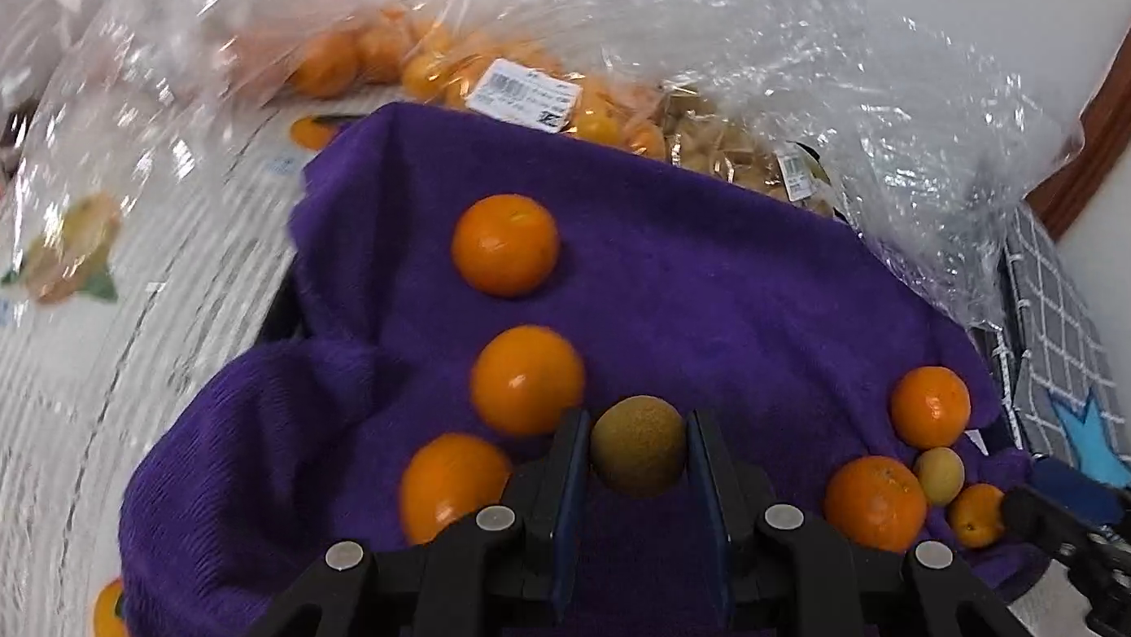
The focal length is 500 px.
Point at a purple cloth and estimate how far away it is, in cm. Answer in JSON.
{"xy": [692, 290], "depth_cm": 23.6}
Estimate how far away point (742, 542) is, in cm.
7.3
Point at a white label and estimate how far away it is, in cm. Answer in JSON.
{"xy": [520, 95], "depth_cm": 26.4}
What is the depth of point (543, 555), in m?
0.072
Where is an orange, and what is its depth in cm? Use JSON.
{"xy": [529, 375], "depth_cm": 14.1}
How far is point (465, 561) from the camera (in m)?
0.066
